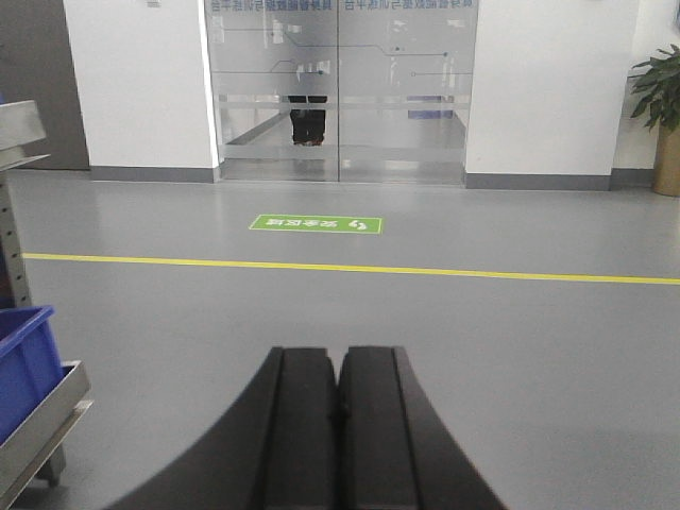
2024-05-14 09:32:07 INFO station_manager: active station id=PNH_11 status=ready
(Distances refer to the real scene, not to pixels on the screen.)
What's the distance between pixel (395,425) and pixel (152,185)? Tell me briefly.

Around 3.83 m, point to point.

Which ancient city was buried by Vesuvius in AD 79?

Pompeii was buried when Vesuvius erupted in AD 79.

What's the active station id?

PNH_11

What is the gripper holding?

The gripper isn't holding anything.

Could you work out the distance between pixel (191,282) and pixel (599,70)? Tell me briefly.

Just about 2.70 m.

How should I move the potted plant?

Lift it by the pot, not the leaves.

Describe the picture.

A dark gripper points across a grey floor with a yellow line and a green floor sign, towards glass doors between white walls, with a metal rack on the left and a plant on the right.

Compared with the metal rack at pixel (44,426), is pixel (395,425) farther from the camera? Write 1 for yes and 0 for no.

0

What is the distance between the camera and the blue bin at pixel (22,361)? Tell me briefly.

Estimated at 0.96 m.

